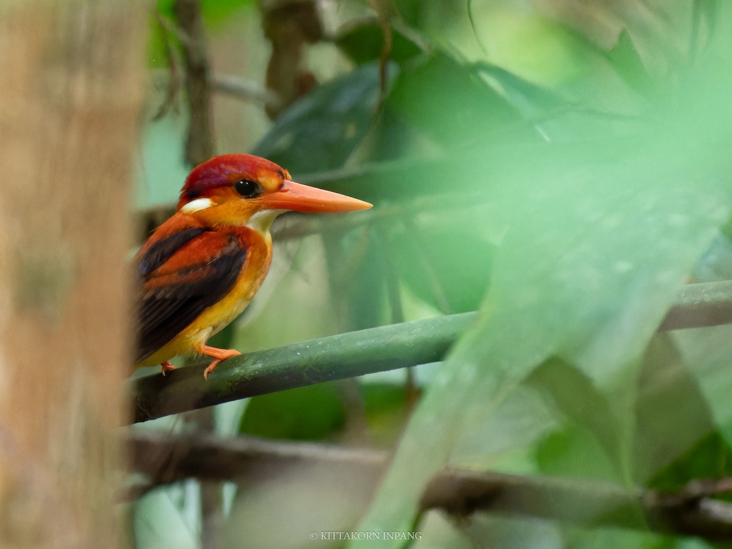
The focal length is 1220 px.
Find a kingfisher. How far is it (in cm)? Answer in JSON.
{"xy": [215, 253], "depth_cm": 41.1}
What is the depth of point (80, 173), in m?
0.272
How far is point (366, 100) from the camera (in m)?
0.510
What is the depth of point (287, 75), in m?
0.558
